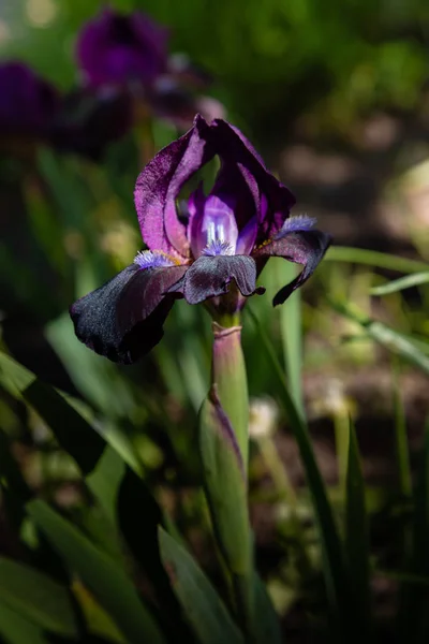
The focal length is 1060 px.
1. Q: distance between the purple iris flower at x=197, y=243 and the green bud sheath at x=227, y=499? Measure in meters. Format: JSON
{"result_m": 0.075}
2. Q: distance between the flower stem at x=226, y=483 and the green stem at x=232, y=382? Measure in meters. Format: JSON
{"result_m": 0.029}
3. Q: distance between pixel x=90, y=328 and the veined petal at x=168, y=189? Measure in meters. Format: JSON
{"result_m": 0.049}
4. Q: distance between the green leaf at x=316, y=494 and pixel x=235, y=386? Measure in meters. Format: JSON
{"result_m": 0.061}
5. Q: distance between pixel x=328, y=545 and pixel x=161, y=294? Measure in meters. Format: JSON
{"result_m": 0.114}
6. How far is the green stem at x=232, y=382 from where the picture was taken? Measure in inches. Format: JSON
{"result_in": 11.9}
